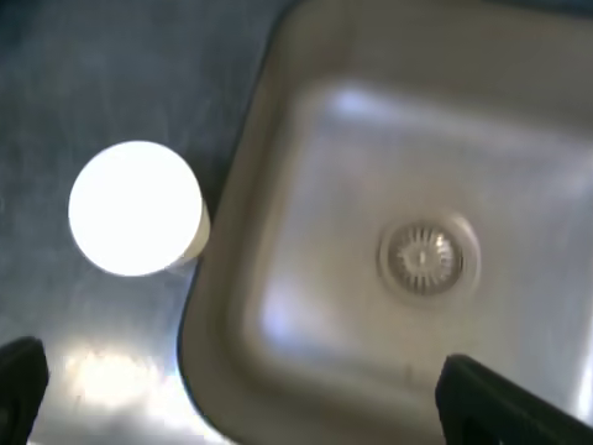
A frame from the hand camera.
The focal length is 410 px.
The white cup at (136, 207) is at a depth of 0.22 metres.
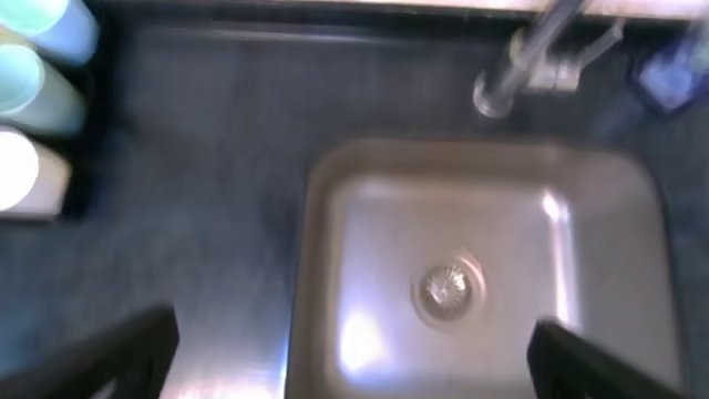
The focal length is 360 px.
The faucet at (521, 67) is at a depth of 0.34 metres.
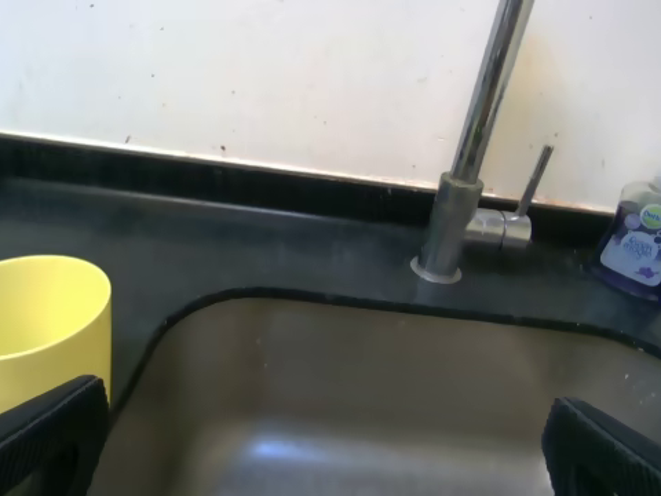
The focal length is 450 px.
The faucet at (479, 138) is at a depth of 0.35 metres.
